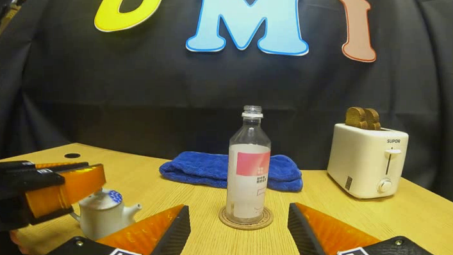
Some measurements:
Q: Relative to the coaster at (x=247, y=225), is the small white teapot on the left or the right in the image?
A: Left.
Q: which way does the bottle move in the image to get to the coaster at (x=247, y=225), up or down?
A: Down.
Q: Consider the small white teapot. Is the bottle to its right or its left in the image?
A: Right.
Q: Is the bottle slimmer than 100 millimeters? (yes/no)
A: Yes.
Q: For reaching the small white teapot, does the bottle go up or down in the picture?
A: Down.
